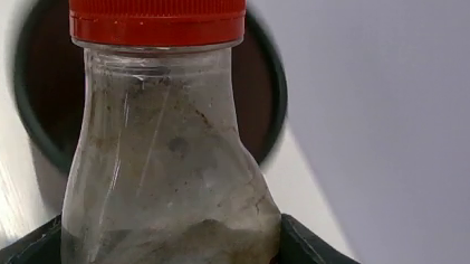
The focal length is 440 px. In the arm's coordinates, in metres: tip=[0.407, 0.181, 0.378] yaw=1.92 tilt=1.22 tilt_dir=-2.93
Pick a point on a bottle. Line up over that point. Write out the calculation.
Bottle: pixel (173, 219)
Going straight down, the gripper lands at: (176, 223)
Offset right in the image ≈ -0.015 m
Offset up in the image ≈ -0.009 m
Image right, in the arm's axes = (cos(yaw), sin(yaw)) = (cos(1.92), sin(1.92)) = (-0.342, 0.940)
Image up, in the arm's axes = (-sin(yaw), cos(yaw)) = (-0.940, -0.342)
Move = offset right × image right + offset up × image up = -0.015 × (-0.342, 0.940) + (-0.009) × (-0.940, -0.342) = (0.014, -0.011) m
New position = tip + move = (0.407, 0.181) + (0.014, -0.011) = (0.421, 0.170) m
Distance to move = √(0.014² + (-0.011)²) = 0.018 m
Lined up to begin with (within 0.02 m)? 0.018 < 0.02, so yes
